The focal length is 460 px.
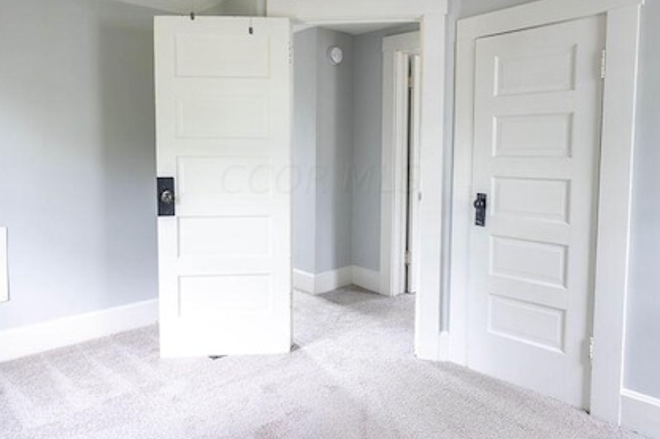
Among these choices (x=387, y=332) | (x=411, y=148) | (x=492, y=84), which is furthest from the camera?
(x=411, y=148)

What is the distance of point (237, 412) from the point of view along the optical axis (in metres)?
2.22

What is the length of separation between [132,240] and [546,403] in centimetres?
267

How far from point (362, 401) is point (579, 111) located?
174 centimetres

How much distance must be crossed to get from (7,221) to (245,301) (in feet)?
4.80

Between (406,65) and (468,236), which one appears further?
(406,65)

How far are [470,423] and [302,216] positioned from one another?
2.22 metres

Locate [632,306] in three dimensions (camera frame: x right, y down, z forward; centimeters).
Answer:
(134, 38, 212)

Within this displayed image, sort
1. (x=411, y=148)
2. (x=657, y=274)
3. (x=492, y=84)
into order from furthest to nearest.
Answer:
(x=411, y=148), (x=492, y=84), (x=657, y=274)

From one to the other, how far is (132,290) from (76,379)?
0.80 m

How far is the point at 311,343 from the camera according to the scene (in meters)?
2.99

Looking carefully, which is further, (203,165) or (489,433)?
(203,165)

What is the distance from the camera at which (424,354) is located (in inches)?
112

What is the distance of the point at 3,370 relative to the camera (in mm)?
2610

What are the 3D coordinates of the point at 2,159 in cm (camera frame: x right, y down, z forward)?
(-189, -35, 258)

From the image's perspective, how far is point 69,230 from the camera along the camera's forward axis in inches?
114

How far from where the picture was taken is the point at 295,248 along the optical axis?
4.13 m

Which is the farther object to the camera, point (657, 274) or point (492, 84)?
point (492, 84)

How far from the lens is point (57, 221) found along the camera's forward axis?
112 inches

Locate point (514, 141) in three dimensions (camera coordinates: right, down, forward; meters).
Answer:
(0.95, -0.41, 2.38)

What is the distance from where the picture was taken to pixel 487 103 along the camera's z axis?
2440mm

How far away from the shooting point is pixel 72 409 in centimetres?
223

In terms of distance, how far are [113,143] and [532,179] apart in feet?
8.45
